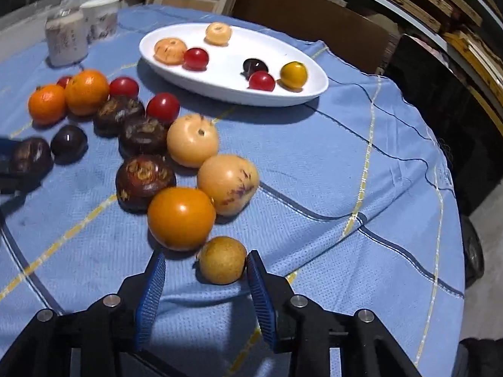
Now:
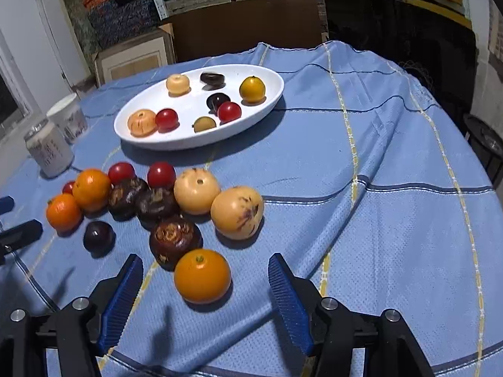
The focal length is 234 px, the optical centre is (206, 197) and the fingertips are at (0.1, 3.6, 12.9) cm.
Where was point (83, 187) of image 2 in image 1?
[78, 86]
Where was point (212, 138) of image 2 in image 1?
[233, 97]
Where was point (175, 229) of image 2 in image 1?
[151, 170]
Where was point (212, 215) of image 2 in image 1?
[200, 173]
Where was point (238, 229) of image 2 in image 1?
[225, 201]
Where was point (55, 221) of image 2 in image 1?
[35, 109]
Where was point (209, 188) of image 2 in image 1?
[208, 143]
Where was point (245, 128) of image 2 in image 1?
[270, 105]
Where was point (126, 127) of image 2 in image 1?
[152, 48]
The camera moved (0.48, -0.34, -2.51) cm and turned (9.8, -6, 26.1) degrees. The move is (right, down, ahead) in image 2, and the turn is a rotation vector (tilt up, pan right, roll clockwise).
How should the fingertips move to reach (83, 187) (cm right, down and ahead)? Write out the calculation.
In image 1: (78, 86)
Lens distortion: too large to triangulate
Estimated depth ≈ 22.0 cm
Right of the camera ≈ -12.9 cm
Down from the camera ≈ -1.1 cm
Offset = (right, down, depth) - fingertips = (-12.9, -1.1, 22.0) - (0.1, 3.6, 12.9) = (-13.0, -4.7, 9.1) cm
Between the fingers? no
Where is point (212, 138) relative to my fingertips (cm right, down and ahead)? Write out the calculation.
In image 1: (233, 97)
Lens distortion: small
Corrected for the turn = (233, 97) rotated by (-9.8, 6, -26.1) degrees = (219, 133)
Disparity in x = 219 - 212 = 7 px, too small to triangulate
Estimated depth ≈ 24.0 cm
Right of the camera ≈ 0.6 cm
Down from the camera ≈ -6.3 cm
Offset = (right, down, depth) - fingertips = (0.6, -6.3, 24.0) - (0.1, 3.6, 12.9) = (0.5, -9.9, 11.1) cm
Between the fingers? no
